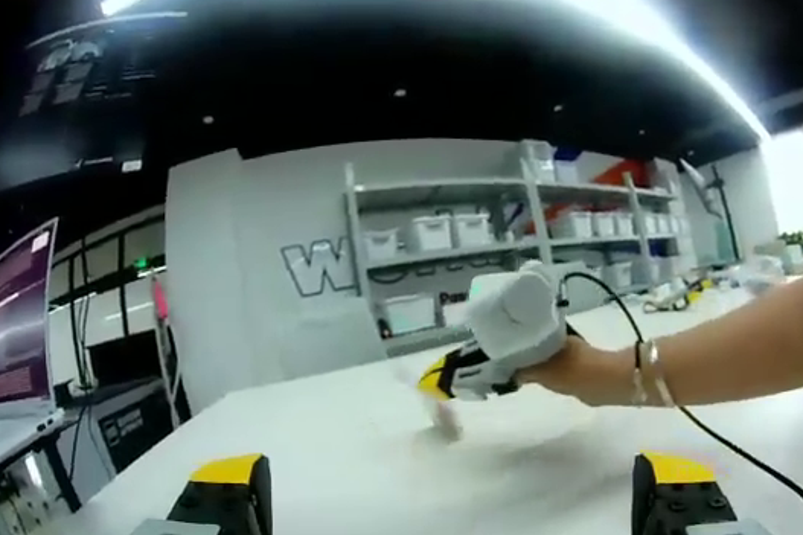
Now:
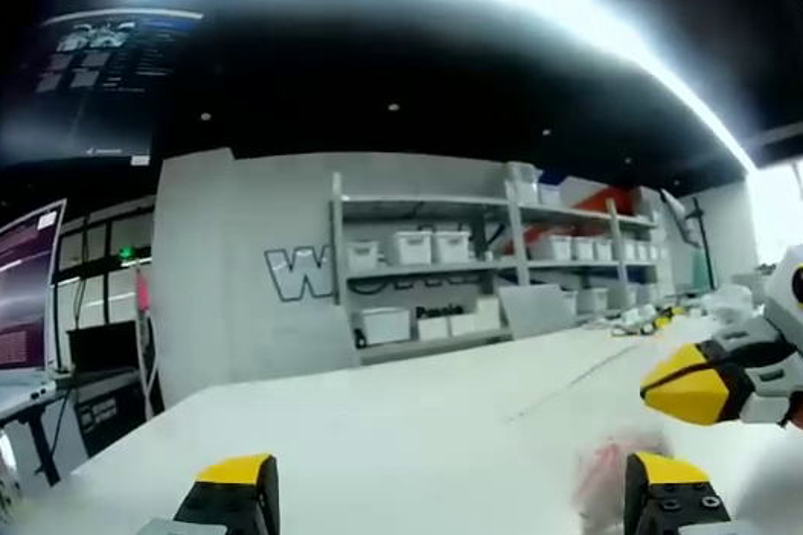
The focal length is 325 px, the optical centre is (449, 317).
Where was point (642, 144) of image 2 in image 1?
[654, 115]
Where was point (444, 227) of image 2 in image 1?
[462, 211]
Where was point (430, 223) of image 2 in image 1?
[448, 207]
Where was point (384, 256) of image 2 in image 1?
[404, 244]
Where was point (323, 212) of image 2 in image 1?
[338, 204]
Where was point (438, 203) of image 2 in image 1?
[454, 186]
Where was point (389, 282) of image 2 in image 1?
[410, 270]
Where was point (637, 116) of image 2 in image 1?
[647, 87]
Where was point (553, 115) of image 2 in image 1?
[563, 91]
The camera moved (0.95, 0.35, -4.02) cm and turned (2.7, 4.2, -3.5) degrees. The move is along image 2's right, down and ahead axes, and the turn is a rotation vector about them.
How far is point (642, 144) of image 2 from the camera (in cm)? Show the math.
Same point in image 1: (654, 115)
Lens distortion: too large to triangulate
Depth ≈ 299.2 cm
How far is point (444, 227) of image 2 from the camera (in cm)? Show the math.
Same point in image 1: (462, 211)
Lens distortion: small
Without the rotation = (462, 211) rotated by (-2.7, -4.2, 3.5) degrees = (444, 228)
Shift in y = 228 − 227 = 1 px, too small to triangulate
Depth ≈ 306.7 cm
